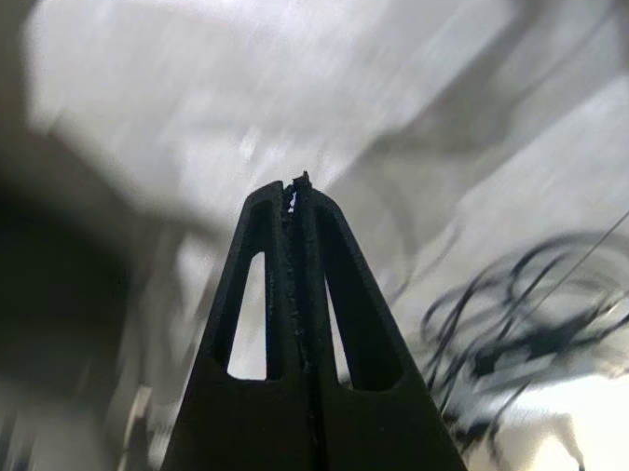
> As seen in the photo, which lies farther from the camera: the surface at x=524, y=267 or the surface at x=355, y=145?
surface at x=524, y=267
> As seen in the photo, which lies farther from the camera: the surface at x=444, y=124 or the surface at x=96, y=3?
surface at x=444, y=124
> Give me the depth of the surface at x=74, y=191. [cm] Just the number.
52.9
